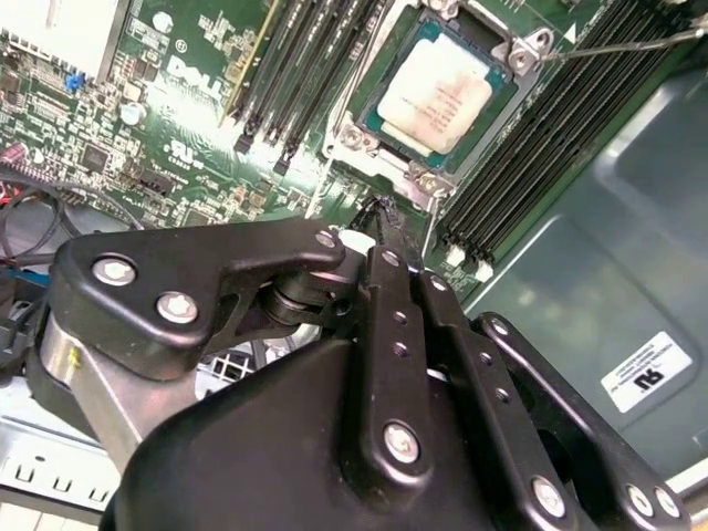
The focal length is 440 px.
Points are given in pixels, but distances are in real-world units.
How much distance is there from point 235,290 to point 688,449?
14.5cm

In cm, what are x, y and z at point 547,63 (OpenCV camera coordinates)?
(9.1, -9.3, 20.4)

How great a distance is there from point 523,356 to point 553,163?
5.86 inches

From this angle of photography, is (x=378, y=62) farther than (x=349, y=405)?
Yes

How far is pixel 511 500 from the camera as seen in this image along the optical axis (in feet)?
0.21

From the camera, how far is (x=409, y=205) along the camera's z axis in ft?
0.79

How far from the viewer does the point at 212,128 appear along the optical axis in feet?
0.71

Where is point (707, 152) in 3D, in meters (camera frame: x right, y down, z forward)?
(0.145, -0.045, 0.178)

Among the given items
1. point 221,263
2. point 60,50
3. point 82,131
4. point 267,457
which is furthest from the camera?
point 82,131

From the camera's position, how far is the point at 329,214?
24.4 centimetres

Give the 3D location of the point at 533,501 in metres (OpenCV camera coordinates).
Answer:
(0.027, 0.035, 0.064)

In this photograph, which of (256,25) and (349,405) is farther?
(256,25)

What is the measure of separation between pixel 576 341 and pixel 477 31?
0.473 ft

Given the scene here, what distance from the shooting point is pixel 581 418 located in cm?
10.1

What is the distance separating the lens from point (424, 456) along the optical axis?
6.4cm

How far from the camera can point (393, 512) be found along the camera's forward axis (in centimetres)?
6.2

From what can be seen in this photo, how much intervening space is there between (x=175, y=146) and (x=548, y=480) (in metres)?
0.22

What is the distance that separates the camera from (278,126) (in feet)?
0.70

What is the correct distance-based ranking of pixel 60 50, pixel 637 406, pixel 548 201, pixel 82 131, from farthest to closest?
pixel 548 201 > pixel 82 131 > pixel 60 50 > pixel 637 406

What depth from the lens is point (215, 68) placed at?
20.3 centimetres

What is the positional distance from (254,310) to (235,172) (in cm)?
13.6

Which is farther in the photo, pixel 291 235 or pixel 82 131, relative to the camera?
pixel 82 131

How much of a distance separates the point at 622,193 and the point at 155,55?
22.7cm
